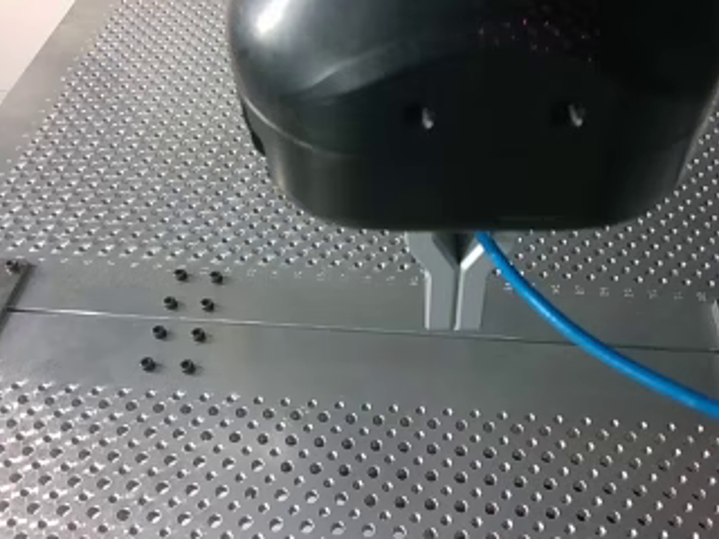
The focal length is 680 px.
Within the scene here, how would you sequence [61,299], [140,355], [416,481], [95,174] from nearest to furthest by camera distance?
[416,481] < [140,355] < [61,299] < [95,174]

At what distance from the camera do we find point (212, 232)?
2.038ft

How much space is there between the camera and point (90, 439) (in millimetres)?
489

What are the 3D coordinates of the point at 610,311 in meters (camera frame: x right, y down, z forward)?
(0.205, 0.034, 0.548)

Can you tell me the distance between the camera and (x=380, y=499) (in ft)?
1.475

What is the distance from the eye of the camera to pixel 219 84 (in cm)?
77.3

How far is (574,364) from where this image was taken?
515 millimetres

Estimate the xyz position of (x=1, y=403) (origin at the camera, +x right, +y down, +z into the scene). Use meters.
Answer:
(-0.260, 0.097, 0.512)

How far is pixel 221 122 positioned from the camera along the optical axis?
728mm

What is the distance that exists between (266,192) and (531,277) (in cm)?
26.0

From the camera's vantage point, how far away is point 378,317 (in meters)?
0.551

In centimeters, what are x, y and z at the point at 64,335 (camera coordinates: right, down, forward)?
(-23.1, 5.2, 55.0)

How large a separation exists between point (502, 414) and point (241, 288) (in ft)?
0.780

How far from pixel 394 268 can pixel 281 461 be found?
0.195 m

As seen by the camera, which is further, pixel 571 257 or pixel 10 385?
pixel 571 257

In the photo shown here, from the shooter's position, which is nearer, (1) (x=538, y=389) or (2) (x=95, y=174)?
(1) (x=538, y=389)

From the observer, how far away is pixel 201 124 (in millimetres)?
727

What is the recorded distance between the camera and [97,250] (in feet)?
2.004

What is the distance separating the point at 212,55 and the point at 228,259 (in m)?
0.326

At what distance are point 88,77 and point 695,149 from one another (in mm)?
654

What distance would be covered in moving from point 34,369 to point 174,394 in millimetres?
110

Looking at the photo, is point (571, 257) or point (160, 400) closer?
point (160, 400)

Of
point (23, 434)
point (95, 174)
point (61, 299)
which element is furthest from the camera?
point (95, 174)
